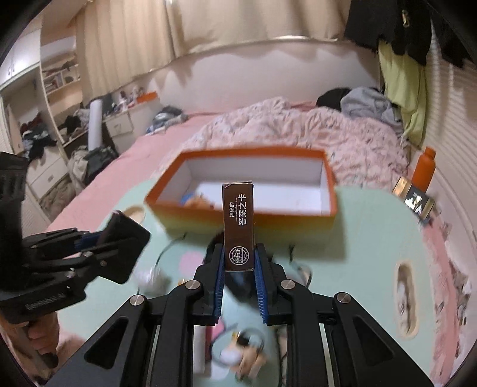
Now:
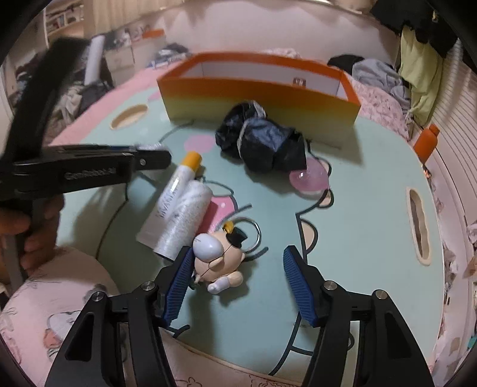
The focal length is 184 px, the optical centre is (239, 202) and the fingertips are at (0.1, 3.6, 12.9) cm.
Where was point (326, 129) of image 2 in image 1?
[305, 237]
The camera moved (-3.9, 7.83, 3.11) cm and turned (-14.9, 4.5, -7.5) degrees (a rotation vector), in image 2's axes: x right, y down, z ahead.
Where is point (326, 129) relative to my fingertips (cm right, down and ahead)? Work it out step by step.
Match in image 1: (305, 237)
Lens distortion: too large to triangulate
Depth by eye ≈ 17.7 cm
Right of the camera ≈ 9.8 cm
Down from the camera ≈ -8.2 cm
Offset = (right, down, depth) - fingertips = (9.8, -8.2, 17.7) - (0.1, 3.6, 12.9) = (9.7, -11.8, 4.8) cm
Between the fingers? no
